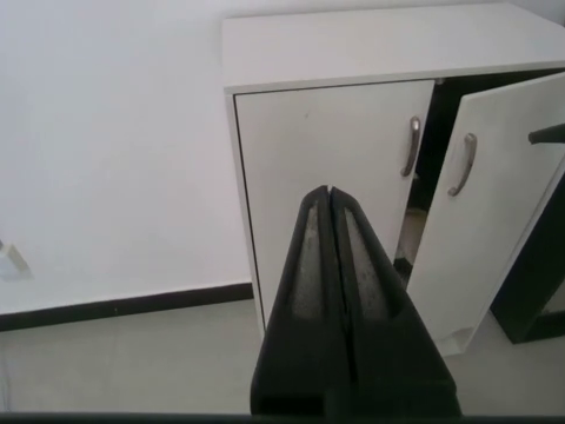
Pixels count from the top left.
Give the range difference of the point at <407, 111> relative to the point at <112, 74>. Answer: roughly -8 in
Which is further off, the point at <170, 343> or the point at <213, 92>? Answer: the point at <170, 343>
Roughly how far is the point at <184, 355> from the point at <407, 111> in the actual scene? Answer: roughly 34 in
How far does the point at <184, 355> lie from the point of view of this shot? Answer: roughly 41 in
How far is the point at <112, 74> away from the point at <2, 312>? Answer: roughly 31 in
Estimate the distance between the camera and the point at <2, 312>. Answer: roughly 42 in
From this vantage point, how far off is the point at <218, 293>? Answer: roughly 44 in
